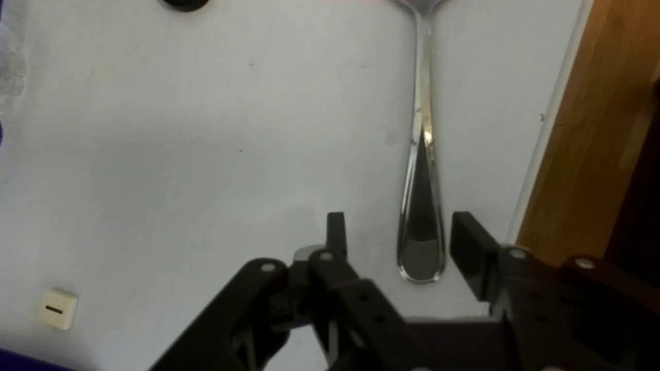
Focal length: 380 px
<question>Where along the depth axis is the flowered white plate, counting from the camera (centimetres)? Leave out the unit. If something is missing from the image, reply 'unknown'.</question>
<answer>unknown</answer>
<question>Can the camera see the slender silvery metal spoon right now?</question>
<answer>Yes.</answer>
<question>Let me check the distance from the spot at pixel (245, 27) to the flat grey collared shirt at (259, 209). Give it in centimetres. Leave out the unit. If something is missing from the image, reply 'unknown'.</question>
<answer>unknown</answer>
